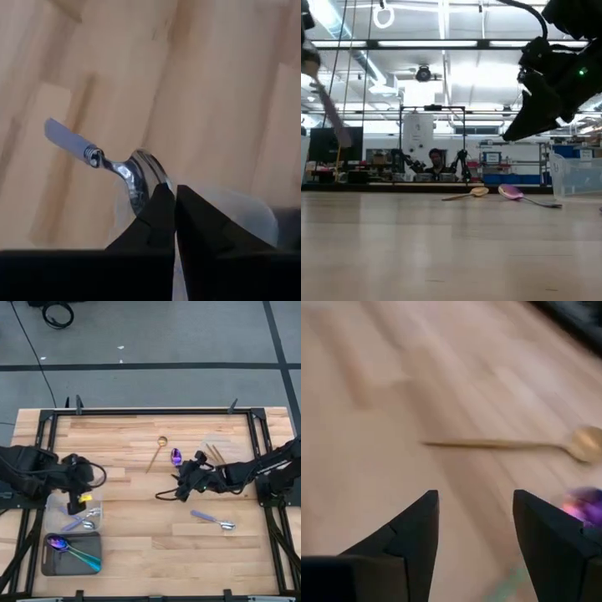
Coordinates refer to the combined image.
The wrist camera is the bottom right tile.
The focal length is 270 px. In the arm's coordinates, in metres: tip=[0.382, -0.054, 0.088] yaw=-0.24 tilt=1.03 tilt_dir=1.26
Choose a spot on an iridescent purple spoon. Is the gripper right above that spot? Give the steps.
Iridescent purple spoon: at (588, 504)
Spot straight below the gripper: (453, 568)
Error right in the image ≈ 0.102 m
Error up in the image ≈ 0.043 m
Image right, in the arm's axes = (cos(yaw), sin(yaw)) = (cos(-0.24), sin(-0.24)) = (0.971, -0.238)
Image up, in the arm's axes = (-sin(yaw), cos(yaw)) = (0.238, 0.971)
Move = error right · image right + error up · image up = 0.102 · (0.971, -0.238) + 0.043 · (0.238, 0.971) = (0.109, 0.017) m
Goal = tip + move = (0.382, -0.054) + (0.109, 0.017) = (0.491, -0.037) m
Distance to move = √(0.109² + 0.017²) = 0.110 m
Lined up (within 0.02 m)? 0.110 ≥ 0.02, so no
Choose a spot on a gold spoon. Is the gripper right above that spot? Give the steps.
Gold spoon: at (524, 445)
Spot straight below the gripper: (453, 568)
Error right in the image ≈ 0.068 m
Error up in the image ≈ 0.116 m
Image right, in the arm's axes = (cos(yaw), sin(yaw)) = (cos(-0.24), sin(-0.24)) = (0.971, -0.238)
Image up, in the arm's axes = (-sin(yaw), cos(yaw)) = (0.238, 0.971)
Move = error right · image right + error up · image up = 0.068 · (0.971, -0.238) + 0.116 · (0.238, 0.971) = (0.094, 0.096) m
Goal = tip + move = (0.382, -0.054) + (0.094, 0.096) = (0.476, 0.042) m
Distance to move = √(0.094² + 0.096²) = 0.134 m
Lined up (within 0.02 m)? 0.134 ≥ 0.02, so no
